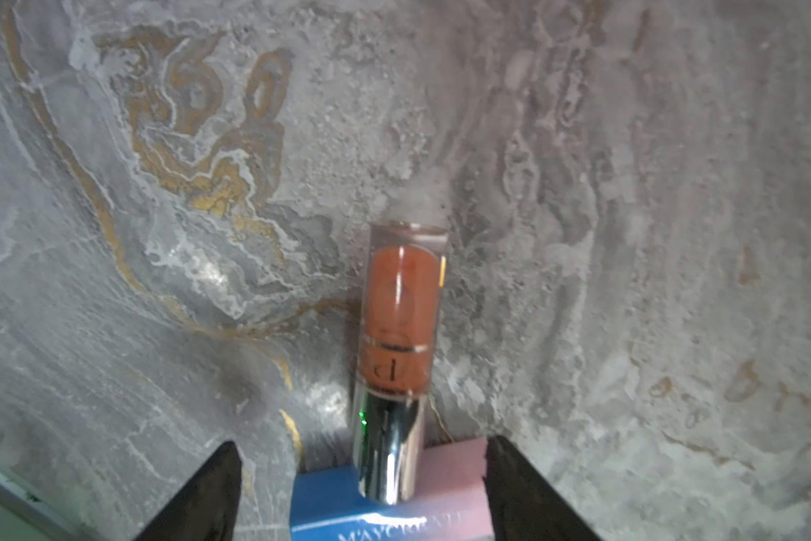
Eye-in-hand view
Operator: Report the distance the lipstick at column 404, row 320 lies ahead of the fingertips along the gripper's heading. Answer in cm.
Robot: 1.1 cm
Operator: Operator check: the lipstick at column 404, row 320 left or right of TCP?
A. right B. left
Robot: A
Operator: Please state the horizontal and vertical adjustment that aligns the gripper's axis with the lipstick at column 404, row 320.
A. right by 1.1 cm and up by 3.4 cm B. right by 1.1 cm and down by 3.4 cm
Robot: A
